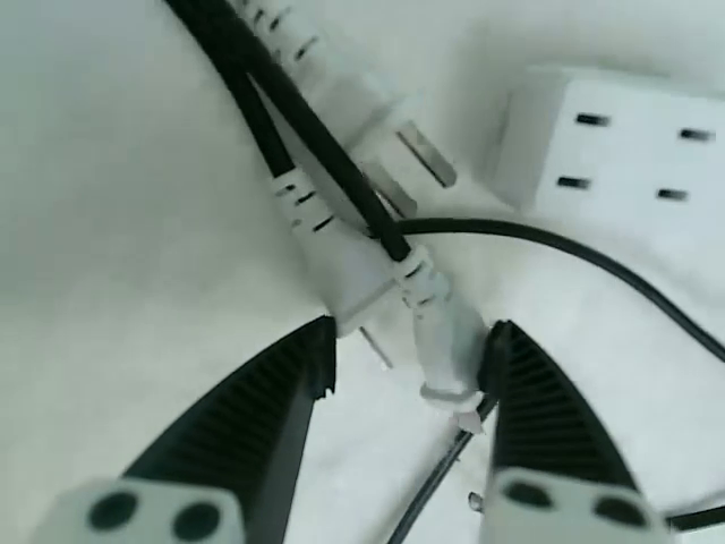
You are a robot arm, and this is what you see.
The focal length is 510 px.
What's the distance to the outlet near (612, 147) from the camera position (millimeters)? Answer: Somewhere near 110 millimeters.
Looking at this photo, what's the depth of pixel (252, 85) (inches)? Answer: It's roughly 4.5 inches from the lens.
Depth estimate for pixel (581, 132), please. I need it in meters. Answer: Depth: 0.108 meters.
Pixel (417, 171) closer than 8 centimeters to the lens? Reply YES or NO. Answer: NO
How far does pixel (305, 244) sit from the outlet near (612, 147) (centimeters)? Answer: 7.2 centimeters or so.
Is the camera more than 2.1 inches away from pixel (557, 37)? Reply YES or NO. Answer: YES
